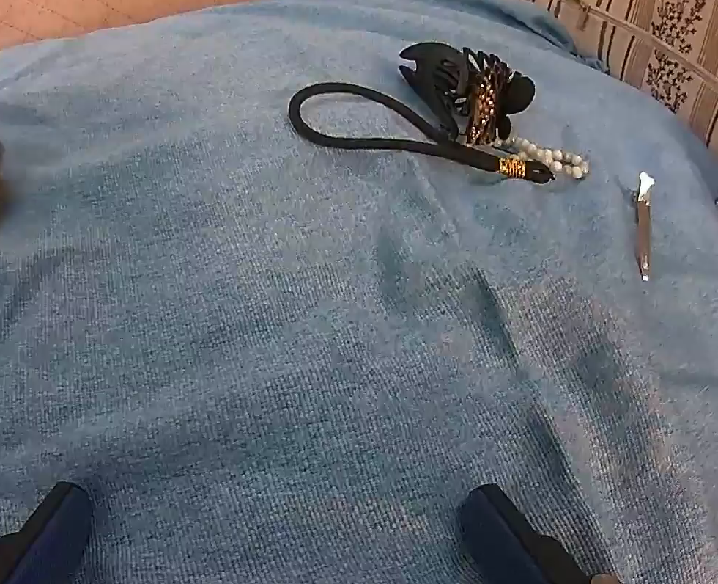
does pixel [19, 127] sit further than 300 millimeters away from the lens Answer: No.
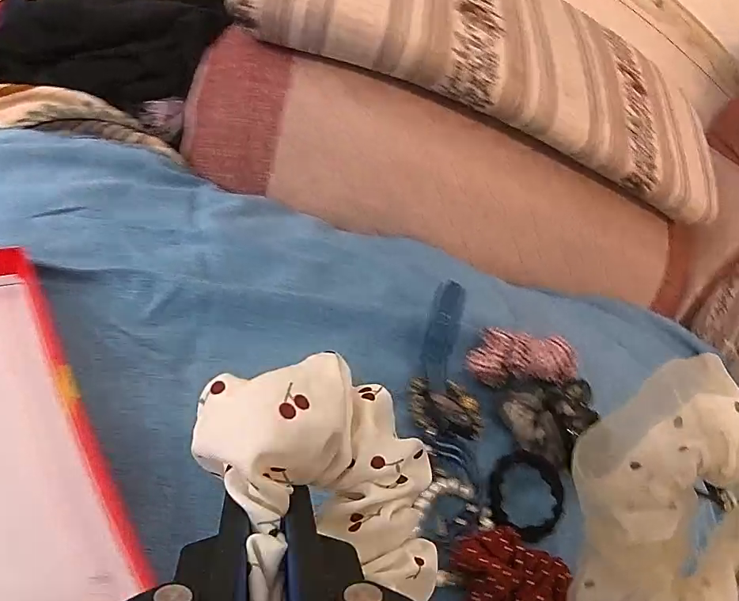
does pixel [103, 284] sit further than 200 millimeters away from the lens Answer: Yes.
